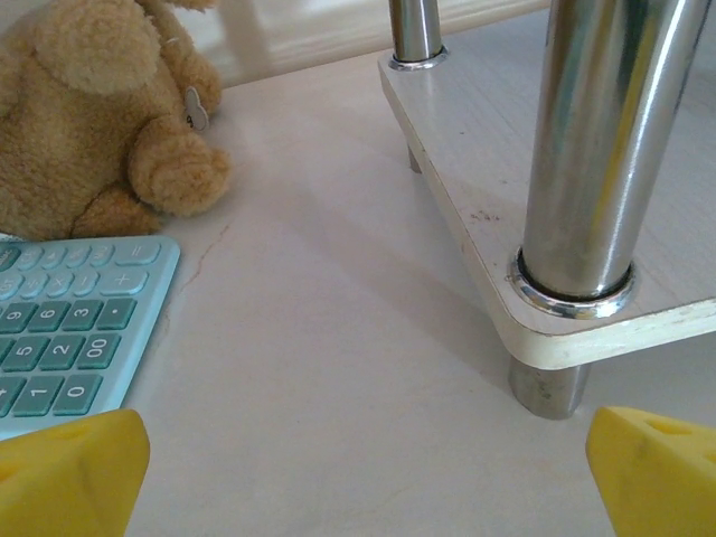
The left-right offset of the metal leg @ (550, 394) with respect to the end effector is 6.1cm to the right.
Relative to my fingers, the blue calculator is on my left.
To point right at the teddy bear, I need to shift 14.0cm to the left and 5.4cm up.
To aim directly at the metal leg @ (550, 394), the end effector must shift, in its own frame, down.
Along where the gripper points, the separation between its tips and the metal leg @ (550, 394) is 4.3cm.
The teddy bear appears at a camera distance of 24.0cm.
